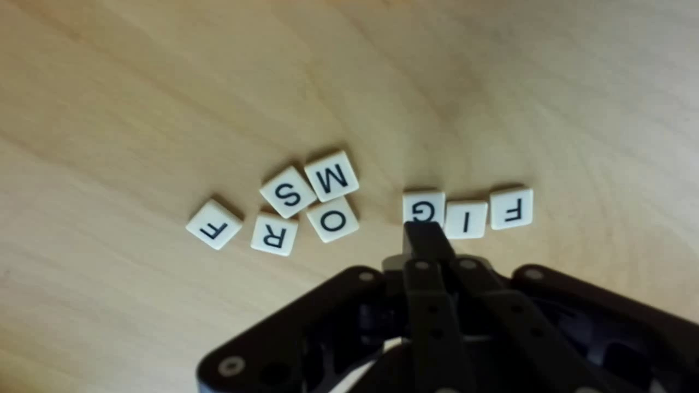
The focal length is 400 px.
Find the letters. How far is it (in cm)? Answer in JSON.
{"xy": [332, 219], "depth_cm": 17.8}
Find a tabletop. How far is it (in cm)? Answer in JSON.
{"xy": [164, 109], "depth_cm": 15.7}
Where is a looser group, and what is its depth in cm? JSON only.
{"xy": [288, 194], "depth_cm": 17.2}
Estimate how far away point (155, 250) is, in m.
0.188
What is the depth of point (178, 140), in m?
0.164
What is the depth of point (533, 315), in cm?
9.5
